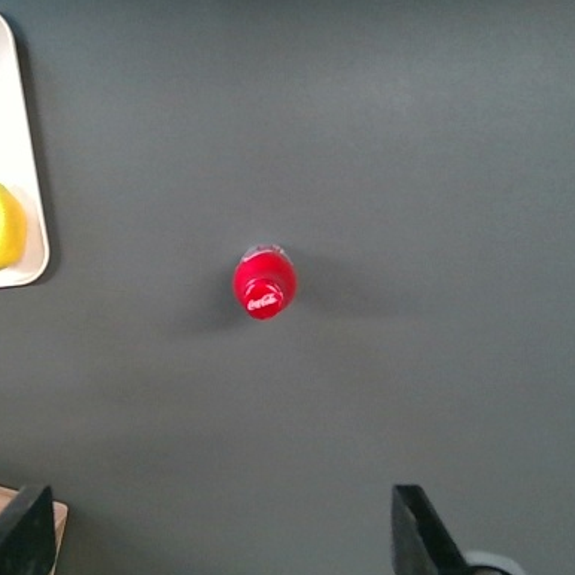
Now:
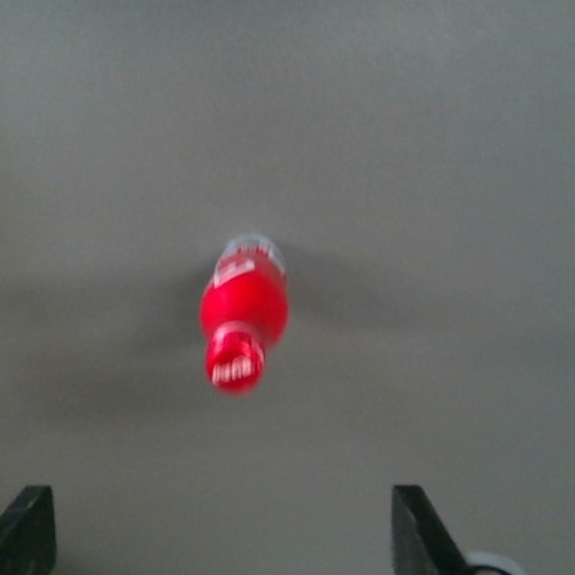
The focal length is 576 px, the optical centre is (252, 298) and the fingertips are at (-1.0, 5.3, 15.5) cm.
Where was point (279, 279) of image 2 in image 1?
[289, 268]
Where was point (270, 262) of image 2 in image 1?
[282, 257]
